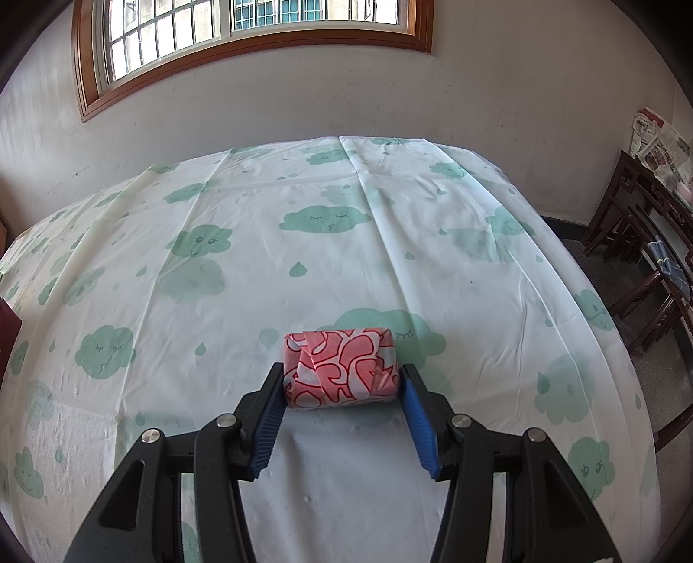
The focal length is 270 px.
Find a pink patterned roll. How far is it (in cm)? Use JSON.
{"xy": [330, 368], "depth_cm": 10.5}
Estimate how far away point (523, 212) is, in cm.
23.9
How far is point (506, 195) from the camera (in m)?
0.260
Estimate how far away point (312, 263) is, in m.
0.178
